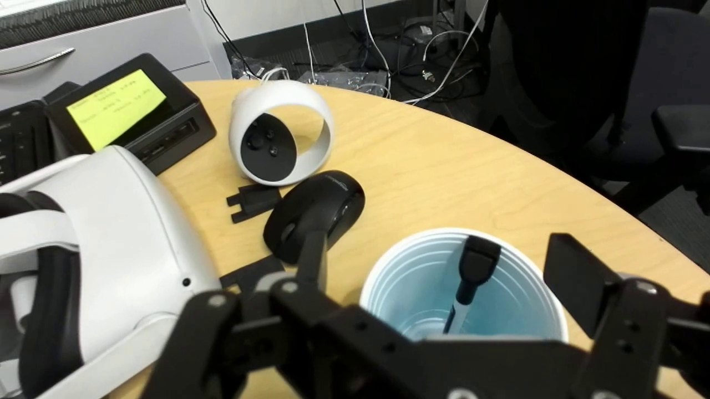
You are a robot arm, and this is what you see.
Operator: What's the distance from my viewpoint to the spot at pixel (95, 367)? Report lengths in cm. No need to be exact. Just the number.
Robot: 23
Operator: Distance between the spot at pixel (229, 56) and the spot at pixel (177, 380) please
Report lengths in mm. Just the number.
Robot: 1616
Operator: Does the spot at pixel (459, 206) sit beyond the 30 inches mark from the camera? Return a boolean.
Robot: False
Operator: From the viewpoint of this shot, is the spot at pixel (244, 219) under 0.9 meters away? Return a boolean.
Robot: True
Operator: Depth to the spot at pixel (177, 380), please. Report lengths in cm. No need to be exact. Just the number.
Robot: 8
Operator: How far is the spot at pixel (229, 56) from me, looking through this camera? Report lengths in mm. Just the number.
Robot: 1524
